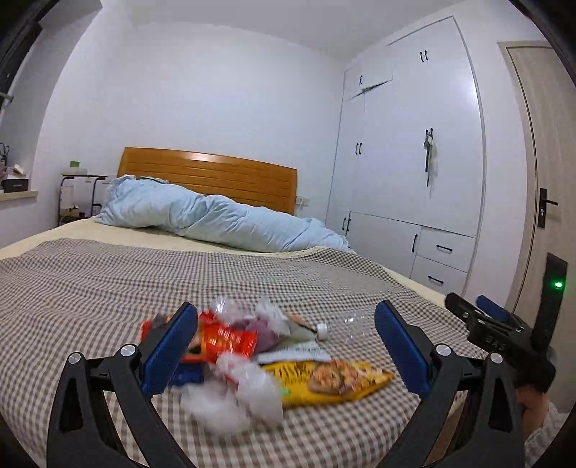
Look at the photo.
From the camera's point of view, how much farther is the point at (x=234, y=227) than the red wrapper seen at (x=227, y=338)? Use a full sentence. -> Depth-wise, the point at (x=234, y=227) exceeds the red wrapper seen at (x=227, y=338) by 73.3cm.
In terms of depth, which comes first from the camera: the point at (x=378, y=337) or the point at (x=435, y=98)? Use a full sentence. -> Out of the point at (x=378, y=337) and the point at (x=435, y=98), closest to the camera is the point at (x=378, y=337).
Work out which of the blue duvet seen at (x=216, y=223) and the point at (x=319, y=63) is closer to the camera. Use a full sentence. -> Comparing the blue duvet seen at (x=216, y=223) and the point at (x=319, y=63), the smaller distance from the camera belongs to the blue duvet seen at (x=216, y=223).
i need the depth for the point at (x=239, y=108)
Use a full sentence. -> The camera sees the point at (x=239, y=108) at a depth of 191.7cm.
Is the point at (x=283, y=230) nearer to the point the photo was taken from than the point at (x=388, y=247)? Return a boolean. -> true
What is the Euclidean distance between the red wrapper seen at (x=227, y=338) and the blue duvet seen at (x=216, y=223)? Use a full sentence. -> The distance separating the red wrapper seen at (x=227, y=338) and the blue duvet seen at (x=216, y=223) is roughly 79.7cm.
